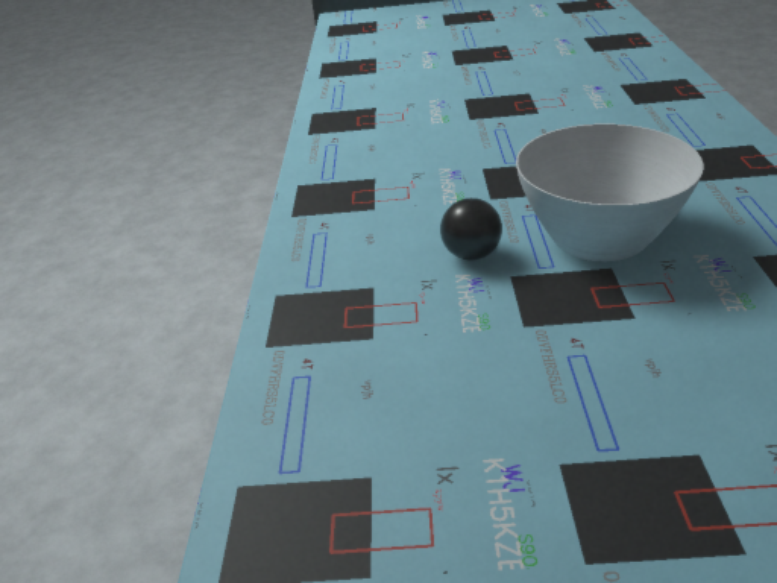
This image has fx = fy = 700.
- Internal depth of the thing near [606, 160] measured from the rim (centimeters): 6.3 centimeters
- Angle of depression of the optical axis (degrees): 36°
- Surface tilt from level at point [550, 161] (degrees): 68°
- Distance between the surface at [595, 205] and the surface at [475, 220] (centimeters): 9.2 centimeters
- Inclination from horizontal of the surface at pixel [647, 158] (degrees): 68°
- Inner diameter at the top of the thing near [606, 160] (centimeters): 13.7 centimeters
